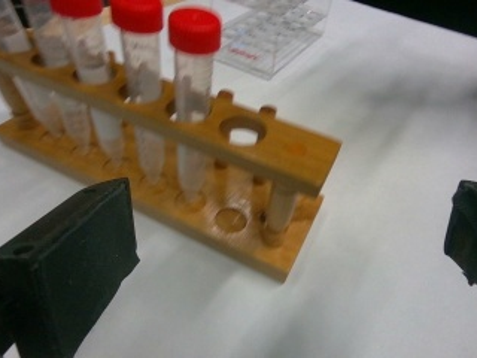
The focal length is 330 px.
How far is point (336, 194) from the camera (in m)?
0.248
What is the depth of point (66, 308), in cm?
6.3
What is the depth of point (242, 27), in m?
0.365
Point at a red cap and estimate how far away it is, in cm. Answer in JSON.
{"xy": [194, 21], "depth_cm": 12.5}
